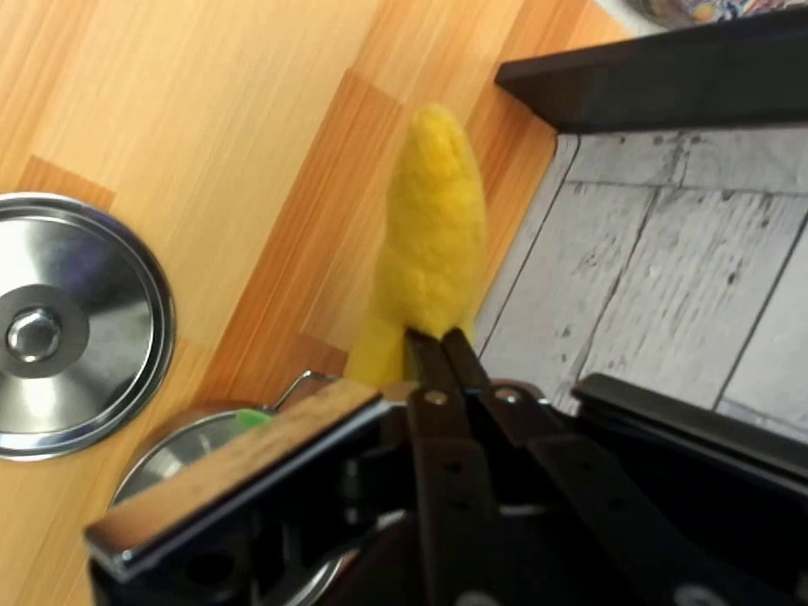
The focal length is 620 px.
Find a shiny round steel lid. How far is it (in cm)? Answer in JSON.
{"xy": [25, 314], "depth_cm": 23.8}
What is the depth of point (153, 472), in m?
0.268
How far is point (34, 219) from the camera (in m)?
0.232
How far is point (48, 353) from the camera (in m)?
0.244
